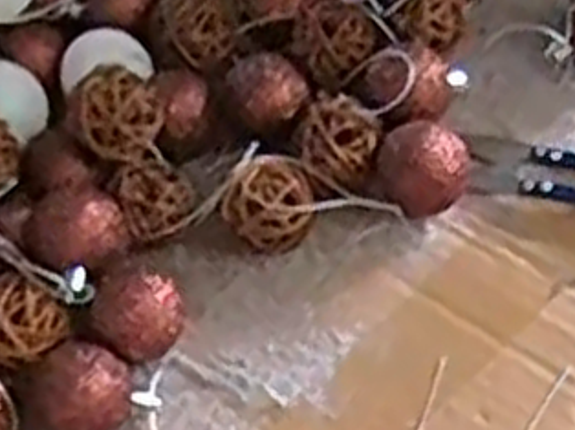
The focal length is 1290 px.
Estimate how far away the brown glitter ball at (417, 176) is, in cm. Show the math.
Opposite edges: (421, 120), (421, 220)
Real span ~ 4.1 cm
Span in the image = 220 - 120 = 100 px
Distance from the camera = focal length * real span / span in the image = 1290 * 4.1 / 100 = 52.9 cm
